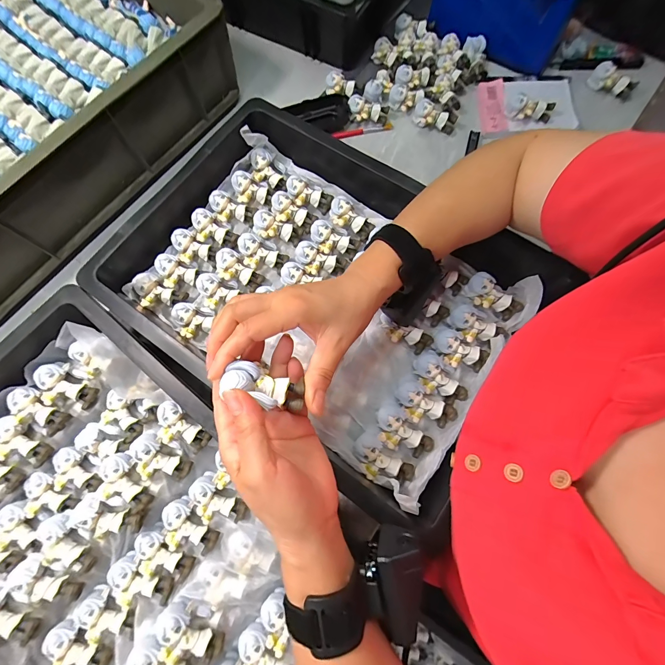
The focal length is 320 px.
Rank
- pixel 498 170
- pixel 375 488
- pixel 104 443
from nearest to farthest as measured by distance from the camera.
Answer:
pixel 498 170
pixel 375 488
pixel 104 443

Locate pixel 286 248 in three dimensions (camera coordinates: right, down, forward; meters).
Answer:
(-0.058, -0.107, 0.409)

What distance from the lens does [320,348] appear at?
0.811ft

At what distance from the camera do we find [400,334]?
1.168ft

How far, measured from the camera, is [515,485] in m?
0.207

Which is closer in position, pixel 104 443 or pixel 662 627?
pixel 662 627

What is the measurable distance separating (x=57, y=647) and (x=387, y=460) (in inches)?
13.44

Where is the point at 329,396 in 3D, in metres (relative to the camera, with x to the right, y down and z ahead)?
(-0.004, 0.070, 0.356)

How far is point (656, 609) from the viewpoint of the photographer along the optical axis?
137mm

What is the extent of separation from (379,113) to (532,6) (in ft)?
0.612

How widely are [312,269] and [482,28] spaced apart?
14.39 inches

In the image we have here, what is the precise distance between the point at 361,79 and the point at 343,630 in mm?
626

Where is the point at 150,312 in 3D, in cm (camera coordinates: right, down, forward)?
(-21.6, -2.4, 38.5)

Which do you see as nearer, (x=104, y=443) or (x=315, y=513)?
(x=315, y=513)

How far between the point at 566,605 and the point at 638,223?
0.216 meters

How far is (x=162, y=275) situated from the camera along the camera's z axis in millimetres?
378

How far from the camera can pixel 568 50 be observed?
0.409 m

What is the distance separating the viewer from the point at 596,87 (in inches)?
16.38

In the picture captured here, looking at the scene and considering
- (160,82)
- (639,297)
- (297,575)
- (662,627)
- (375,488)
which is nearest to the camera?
(662,627)

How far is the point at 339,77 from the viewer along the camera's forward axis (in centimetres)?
45.3

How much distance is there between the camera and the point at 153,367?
1.013 feet

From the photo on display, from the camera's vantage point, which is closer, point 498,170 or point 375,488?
point 498,170

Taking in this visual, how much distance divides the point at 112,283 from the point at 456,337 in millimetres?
373
